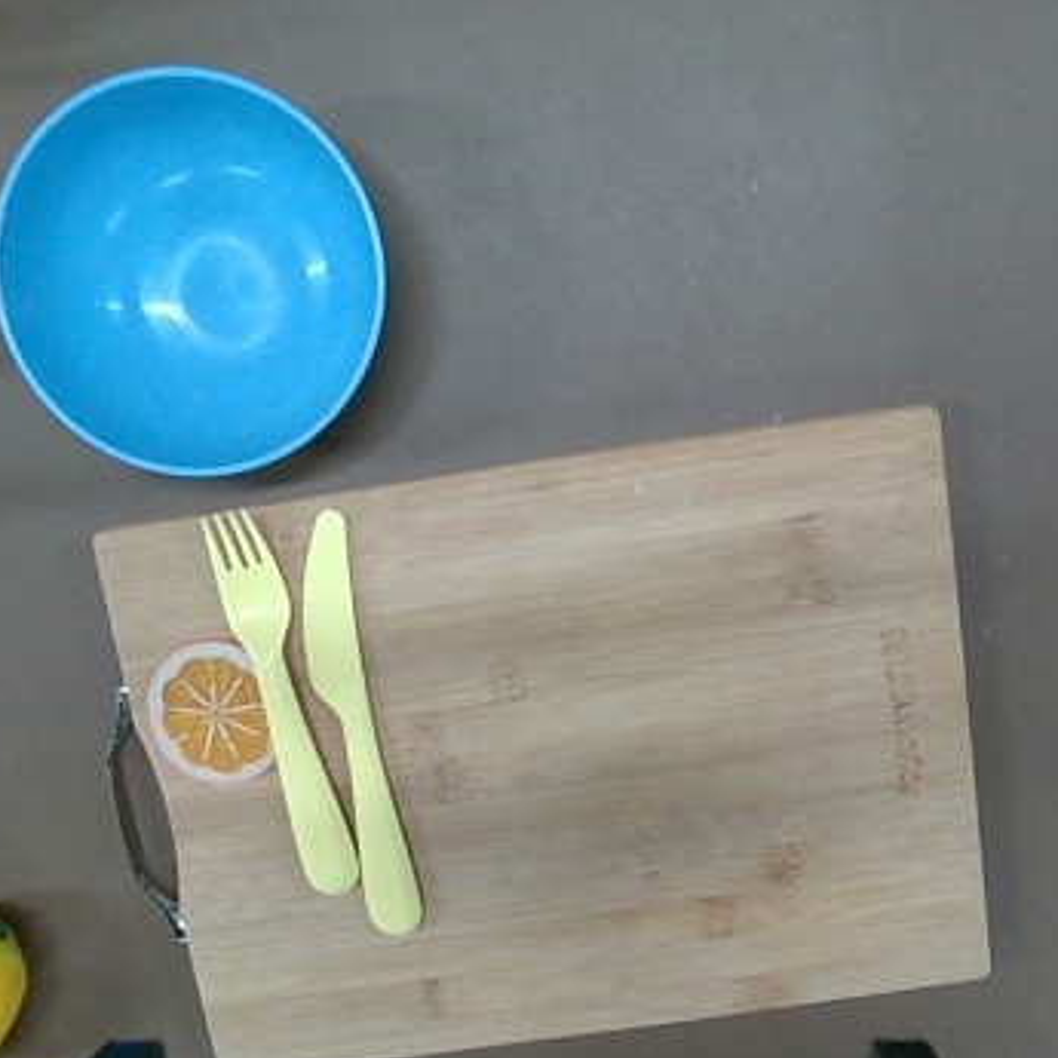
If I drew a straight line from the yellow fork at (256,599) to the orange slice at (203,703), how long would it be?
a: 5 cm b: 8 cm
a: 5 cm

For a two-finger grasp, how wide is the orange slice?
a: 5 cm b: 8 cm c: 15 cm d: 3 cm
a: 5 cm

